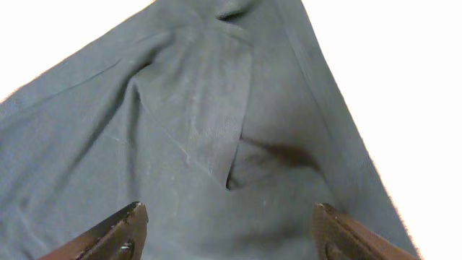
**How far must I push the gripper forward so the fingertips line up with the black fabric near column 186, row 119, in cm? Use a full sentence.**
Projected onto the approach axis, the distance from the fingertips to the black fabric near column 186, row 119 comes to 13.0 cm.

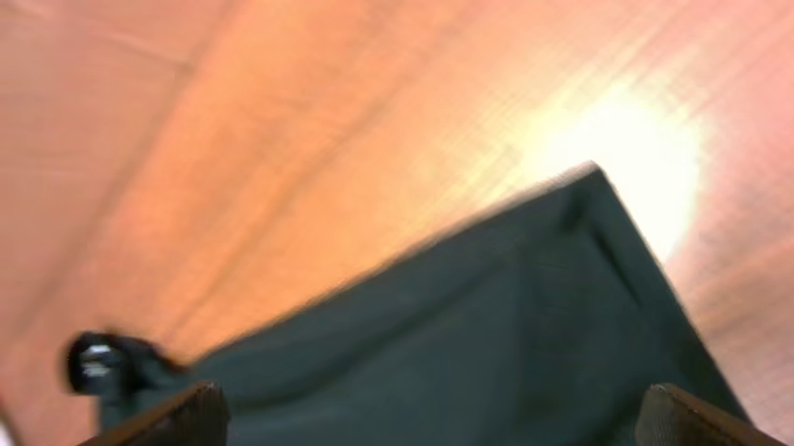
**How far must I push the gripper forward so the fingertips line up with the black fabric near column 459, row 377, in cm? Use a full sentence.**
Projected onto the approach axis, the distance from the fingertips to the black fabric near column 459, row 377 comes to 14.0 cm.

